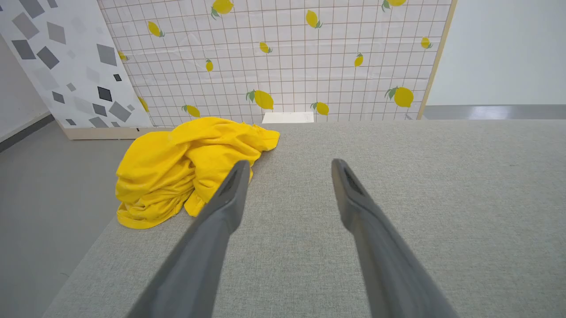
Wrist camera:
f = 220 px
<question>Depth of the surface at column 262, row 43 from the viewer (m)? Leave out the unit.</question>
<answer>0.814</answer>
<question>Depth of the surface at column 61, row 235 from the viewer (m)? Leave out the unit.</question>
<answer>0.702</answer>
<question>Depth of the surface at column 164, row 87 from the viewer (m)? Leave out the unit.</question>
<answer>0.943</answer>
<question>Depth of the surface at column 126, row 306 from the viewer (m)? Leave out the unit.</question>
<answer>0.197</answer>
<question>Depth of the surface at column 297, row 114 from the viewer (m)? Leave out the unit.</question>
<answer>0.963</answer>
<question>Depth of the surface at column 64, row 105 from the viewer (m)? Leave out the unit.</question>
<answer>1.024</answer>
